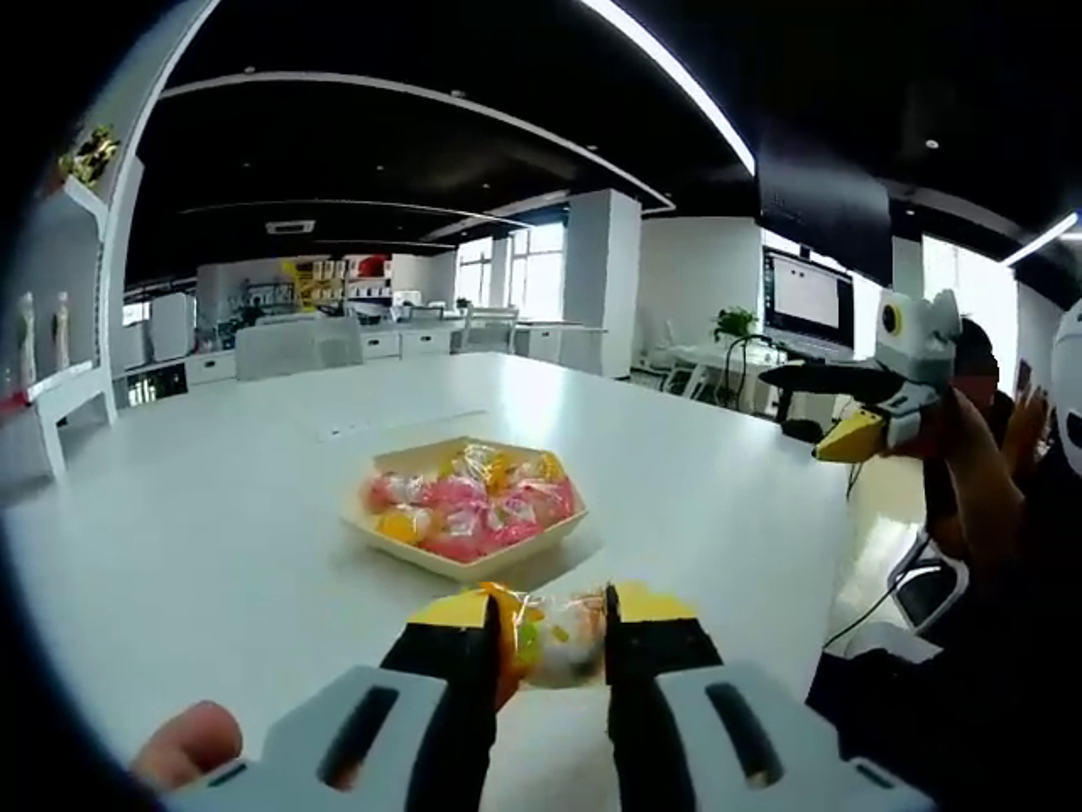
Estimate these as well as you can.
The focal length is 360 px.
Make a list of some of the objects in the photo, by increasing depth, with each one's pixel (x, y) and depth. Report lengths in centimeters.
1. black framed monitor: [808, 307], 73.7 cm
2. white chair: [262, 351], 79.9 cm
3. white cabinet: [374, 345], 215.9 cm
4. white cabinet: [430, 342], 245.9 cm
5. green potted plant: [737, 322], 247.1 cm
6. white chair: [491, 330], 289.6 cm
7. white cabinet: [541, 344], 328.0 cm

